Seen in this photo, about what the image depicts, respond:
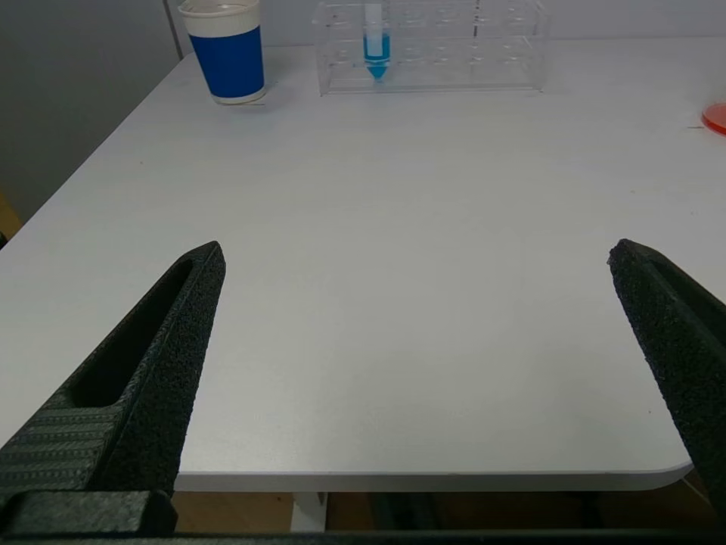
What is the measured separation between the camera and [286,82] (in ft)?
1.90

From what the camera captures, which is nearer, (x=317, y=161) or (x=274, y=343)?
(x=274, y=343)

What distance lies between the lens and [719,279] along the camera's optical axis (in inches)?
11.60

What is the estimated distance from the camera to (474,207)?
368 millimetres

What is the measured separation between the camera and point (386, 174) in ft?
1.35

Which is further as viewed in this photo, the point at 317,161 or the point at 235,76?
the point at 235,76

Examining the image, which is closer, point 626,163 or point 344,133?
point 626,163

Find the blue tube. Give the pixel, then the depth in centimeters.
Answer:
[376,48], 52.0 centimeters

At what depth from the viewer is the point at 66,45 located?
0.74 metres

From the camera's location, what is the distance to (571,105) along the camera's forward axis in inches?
19.48

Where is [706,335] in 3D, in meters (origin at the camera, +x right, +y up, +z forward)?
(0.062, -0.011, 0.085)

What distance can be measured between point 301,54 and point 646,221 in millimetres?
499

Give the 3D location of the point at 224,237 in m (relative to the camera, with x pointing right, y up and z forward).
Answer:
(-0.100, 0.026, 0.358)

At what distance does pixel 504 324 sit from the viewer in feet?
0.92

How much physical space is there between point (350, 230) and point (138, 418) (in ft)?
0.93

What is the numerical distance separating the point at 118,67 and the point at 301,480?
76.3 centimetres

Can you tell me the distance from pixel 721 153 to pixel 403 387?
367 mm

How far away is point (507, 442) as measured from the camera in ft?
0.74
